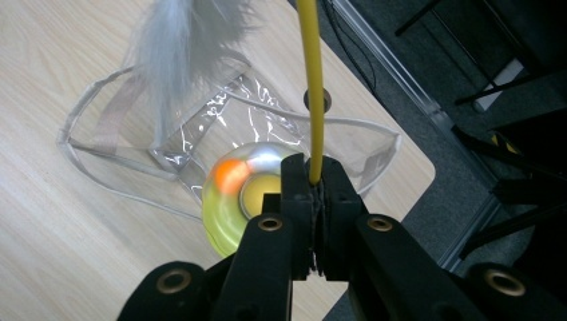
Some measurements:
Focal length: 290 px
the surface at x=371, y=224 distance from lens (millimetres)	72
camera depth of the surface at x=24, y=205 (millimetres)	377
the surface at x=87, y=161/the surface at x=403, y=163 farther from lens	surface at x=403, y=163
